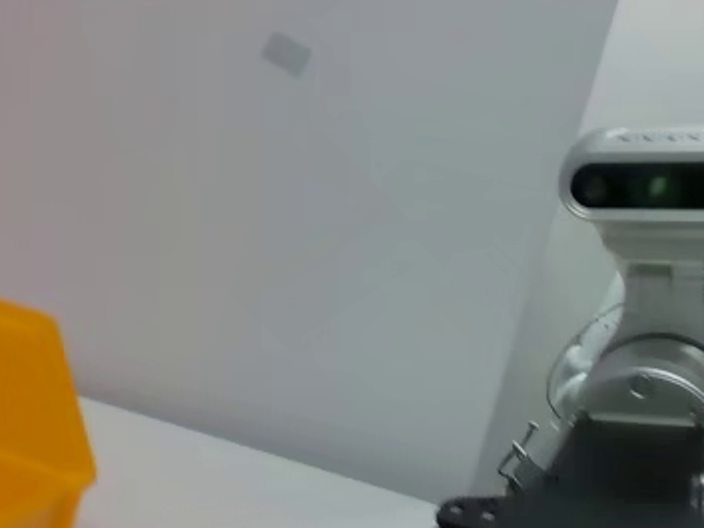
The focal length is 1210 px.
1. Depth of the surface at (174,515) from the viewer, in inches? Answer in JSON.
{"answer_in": 26.0}
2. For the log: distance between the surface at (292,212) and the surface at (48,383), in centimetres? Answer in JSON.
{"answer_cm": 35.1}
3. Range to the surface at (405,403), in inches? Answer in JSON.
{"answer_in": 33.1}
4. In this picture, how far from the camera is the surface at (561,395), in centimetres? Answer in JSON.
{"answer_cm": 204.4}
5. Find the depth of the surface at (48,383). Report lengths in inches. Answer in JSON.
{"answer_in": 19.9}
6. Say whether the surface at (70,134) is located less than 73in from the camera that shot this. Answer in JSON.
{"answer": true}
